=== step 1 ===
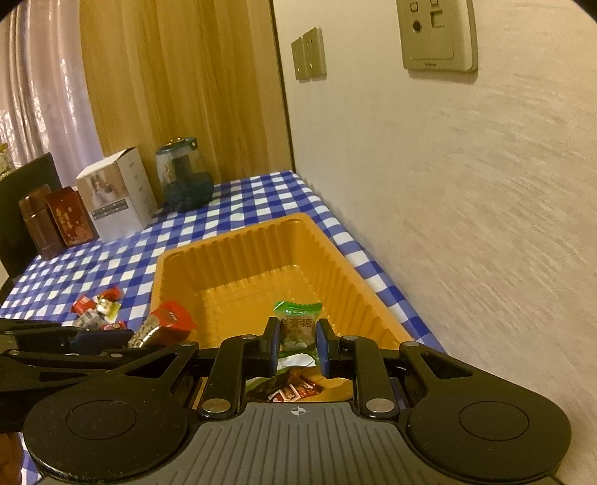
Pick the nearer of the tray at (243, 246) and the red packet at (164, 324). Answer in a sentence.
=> Of the two, the tray at (243, 246) and the red packet at (164, 324), the one nearest the camera is the red packet.
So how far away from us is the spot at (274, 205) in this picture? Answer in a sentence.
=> The estimated depth of the spot at (274, 205) from the camera is 0.58 m.
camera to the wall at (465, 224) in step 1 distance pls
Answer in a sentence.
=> Measured from the camera, the wall at (465, 224) in step 1 is 0.19 m away.
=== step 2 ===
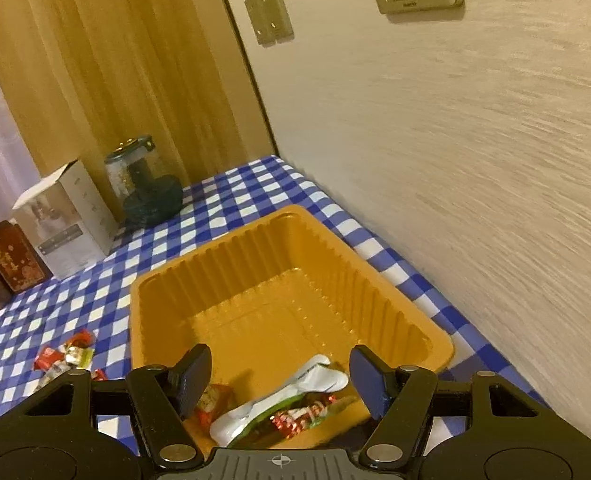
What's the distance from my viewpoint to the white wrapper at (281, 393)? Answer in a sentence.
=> The white wrapper at (281, 393) is at a depth of 0.25 m.
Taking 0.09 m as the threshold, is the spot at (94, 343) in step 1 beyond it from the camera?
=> Yes.
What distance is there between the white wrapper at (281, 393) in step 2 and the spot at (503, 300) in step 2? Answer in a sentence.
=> Going straight from the white wrapper at (281, 393) in step 2 to the spot at (503, 300) in step 2 covers 0.18 m.
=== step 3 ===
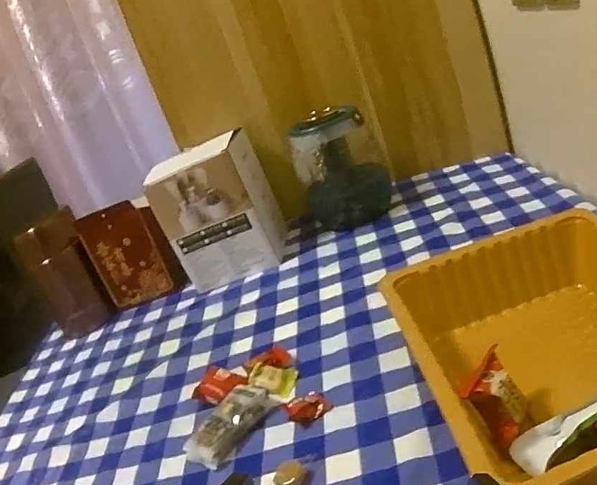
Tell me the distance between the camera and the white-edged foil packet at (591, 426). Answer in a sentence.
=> From the lens, the white-edged foil packet at (591, 426) is about 0.28 m away.
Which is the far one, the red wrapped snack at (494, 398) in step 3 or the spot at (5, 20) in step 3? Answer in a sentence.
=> Of the red wrapped snack at (494, 398) in step 3 and the spot at (5, 20) in step 3, the one with the larger depth is the spot at (5, 20) in step 3.
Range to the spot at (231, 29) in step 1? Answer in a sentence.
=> Measured from the camera, the spot at (231, 29) in step 1 is 0.50 m away.
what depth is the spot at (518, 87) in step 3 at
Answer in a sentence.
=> The spot at (518, 87) in step 3 appears at a camera distance of 0.73 m.
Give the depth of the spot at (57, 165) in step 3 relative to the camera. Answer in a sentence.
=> The spot at (57, 165) in step 3 has a depth from the camera of 1.70 m.
